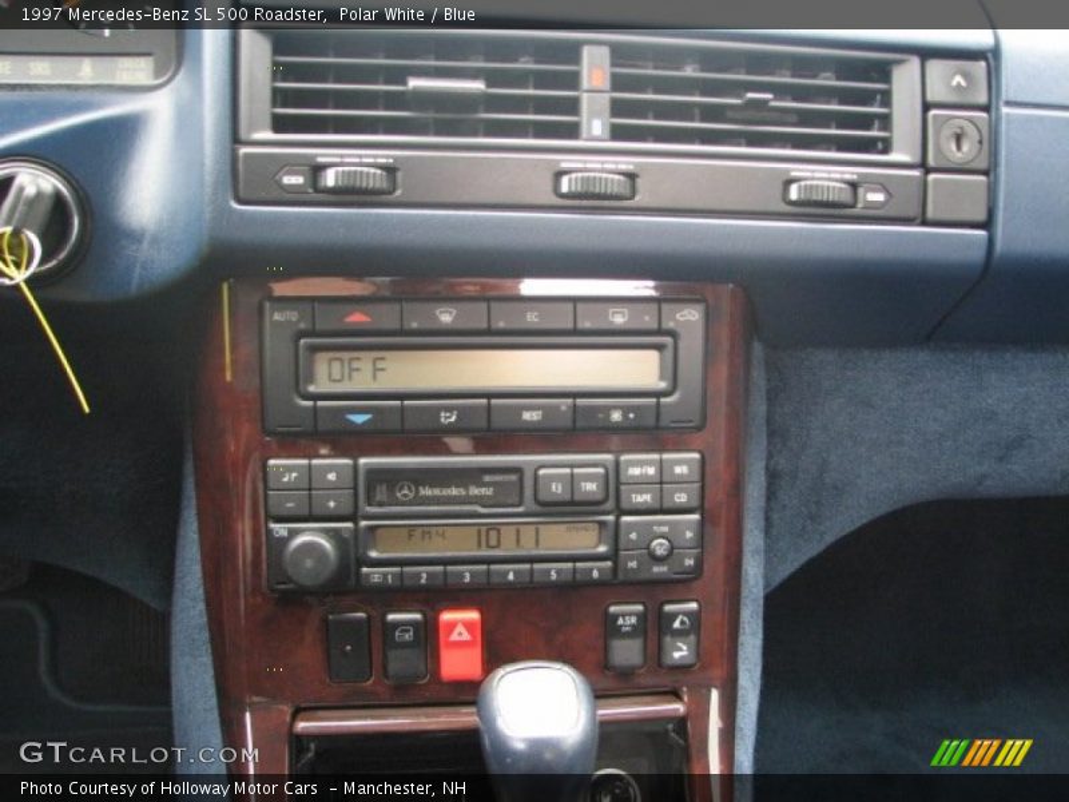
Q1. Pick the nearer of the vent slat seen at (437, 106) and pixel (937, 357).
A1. vent slat seen at (437, 106)

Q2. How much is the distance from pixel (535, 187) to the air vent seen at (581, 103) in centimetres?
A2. 4.1

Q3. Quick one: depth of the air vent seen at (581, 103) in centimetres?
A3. 73.6

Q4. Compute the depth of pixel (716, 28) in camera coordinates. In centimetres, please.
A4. 74.1

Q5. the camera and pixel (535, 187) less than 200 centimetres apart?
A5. yep

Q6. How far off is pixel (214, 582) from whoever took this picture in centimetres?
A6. 79.9

